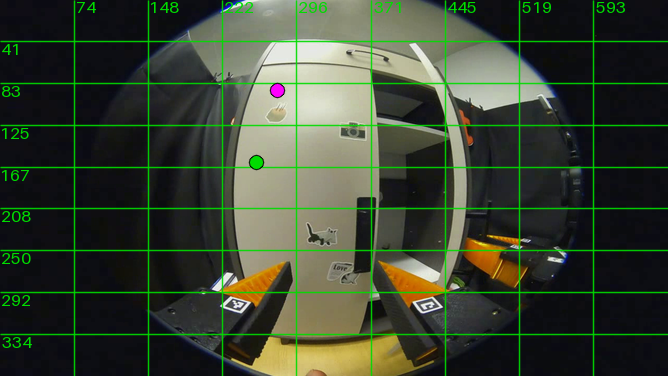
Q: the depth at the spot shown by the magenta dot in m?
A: 0.26 metres
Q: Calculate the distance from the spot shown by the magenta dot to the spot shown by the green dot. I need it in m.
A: 0.17 metres
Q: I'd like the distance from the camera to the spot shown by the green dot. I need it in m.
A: 0.25 metres
